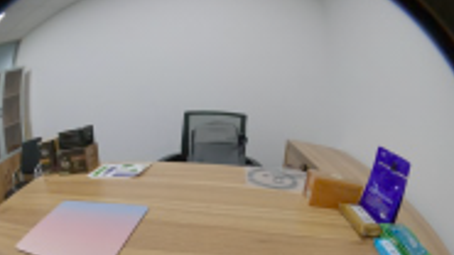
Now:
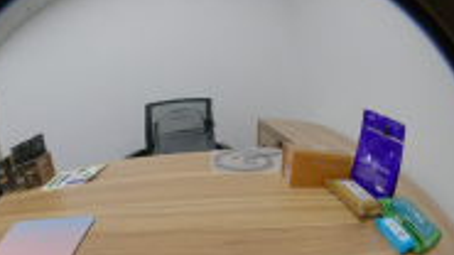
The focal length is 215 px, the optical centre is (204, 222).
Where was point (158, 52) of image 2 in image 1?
[200, 63]
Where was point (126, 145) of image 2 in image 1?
[160, 148]
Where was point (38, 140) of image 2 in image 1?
[88, 131]
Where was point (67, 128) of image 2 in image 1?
[104, 122]
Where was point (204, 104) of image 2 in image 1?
[239, 119]
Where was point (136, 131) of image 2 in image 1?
[171, 136]
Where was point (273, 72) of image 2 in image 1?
[306, 96]
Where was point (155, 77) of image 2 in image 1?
[195, 86]
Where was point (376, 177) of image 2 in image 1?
[381, 205]
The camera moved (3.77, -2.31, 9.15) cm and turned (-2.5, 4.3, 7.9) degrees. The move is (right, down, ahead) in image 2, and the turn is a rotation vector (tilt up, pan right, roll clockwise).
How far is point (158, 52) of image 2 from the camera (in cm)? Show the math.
In image 1: (200, 63)
Lens distortion: too large to triangulate
Estimated depth ≈ 124.9 cm
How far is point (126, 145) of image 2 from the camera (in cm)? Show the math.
In image 1: (160, 148)
Lens distortion: too large to triangulate
Estimated depth ≈ 167.1 cm
